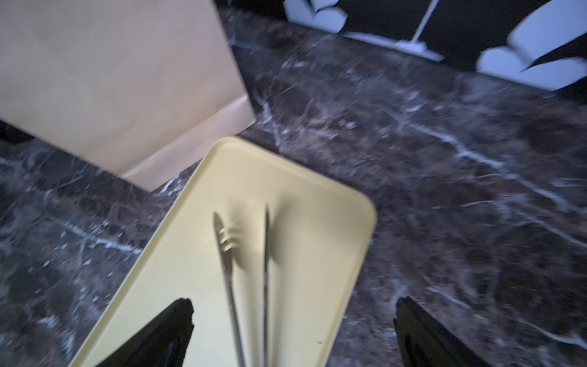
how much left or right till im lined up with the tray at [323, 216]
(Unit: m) right 0.044
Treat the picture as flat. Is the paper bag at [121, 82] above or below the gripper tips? Above.
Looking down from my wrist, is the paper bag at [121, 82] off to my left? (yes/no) Yes.
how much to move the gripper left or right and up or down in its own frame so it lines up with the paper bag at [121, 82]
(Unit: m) left 0.170; up 0.085
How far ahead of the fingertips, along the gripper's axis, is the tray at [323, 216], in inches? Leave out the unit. 7.2
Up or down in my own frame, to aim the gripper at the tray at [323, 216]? down
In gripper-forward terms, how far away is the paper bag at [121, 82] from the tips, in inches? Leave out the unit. 6.4
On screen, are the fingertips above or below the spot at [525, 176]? Below.
